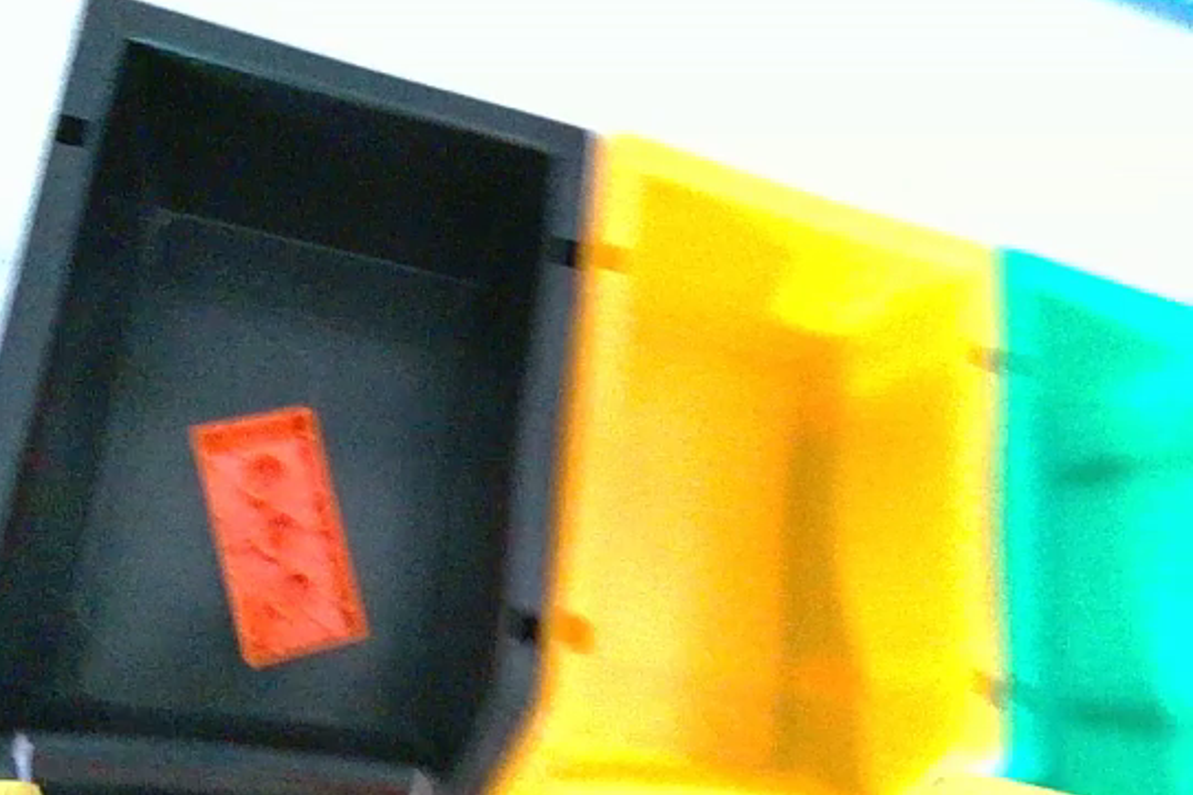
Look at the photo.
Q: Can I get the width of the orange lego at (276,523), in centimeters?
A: Around 3 centimeters
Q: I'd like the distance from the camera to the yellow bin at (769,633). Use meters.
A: Around 0.29 meters
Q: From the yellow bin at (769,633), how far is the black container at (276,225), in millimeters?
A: Around 205 millimeters
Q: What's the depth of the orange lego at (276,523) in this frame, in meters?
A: Around 0.23 meters
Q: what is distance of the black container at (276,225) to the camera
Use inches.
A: Around 10 inches
